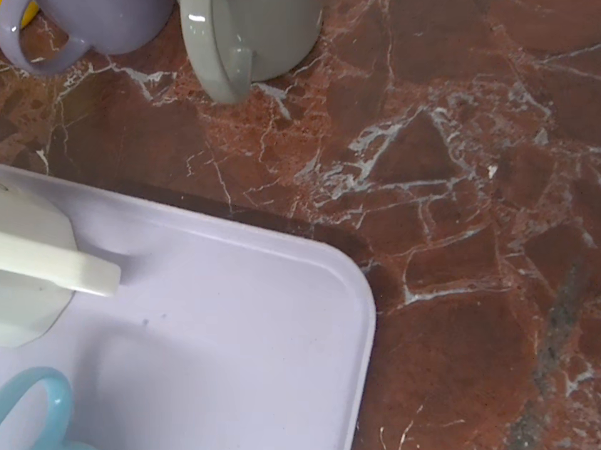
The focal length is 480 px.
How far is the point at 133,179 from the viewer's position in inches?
11.02

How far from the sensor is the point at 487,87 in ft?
0.89

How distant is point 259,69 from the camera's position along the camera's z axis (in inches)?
10.75

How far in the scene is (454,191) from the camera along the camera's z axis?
0.852ft

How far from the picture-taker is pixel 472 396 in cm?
23.5

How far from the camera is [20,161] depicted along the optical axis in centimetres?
29.1

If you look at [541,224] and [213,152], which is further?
[213,152]

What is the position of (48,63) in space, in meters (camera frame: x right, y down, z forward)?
(-0.144, -0.086, 0.260)

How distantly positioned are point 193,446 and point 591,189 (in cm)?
23.0

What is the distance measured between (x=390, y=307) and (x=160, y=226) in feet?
0.43

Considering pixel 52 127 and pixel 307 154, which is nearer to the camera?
pixel 307 154

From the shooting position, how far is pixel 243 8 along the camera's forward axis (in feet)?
0.74

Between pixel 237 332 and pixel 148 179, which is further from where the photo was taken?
pixel 148 179

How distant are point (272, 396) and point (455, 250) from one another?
0.374 feet

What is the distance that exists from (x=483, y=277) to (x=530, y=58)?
11.5cm

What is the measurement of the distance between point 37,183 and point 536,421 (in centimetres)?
28.8

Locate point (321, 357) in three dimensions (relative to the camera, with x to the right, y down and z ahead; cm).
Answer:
(0.9, 6.2, 24.2)

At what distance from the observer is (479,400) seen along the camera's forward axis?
0.23 metres

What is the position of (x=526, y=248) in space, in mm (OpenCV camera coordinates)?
(108, 11, 250)

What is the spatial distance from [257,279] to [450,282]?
9.7 cm

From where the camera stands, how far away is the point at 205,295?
255 mm
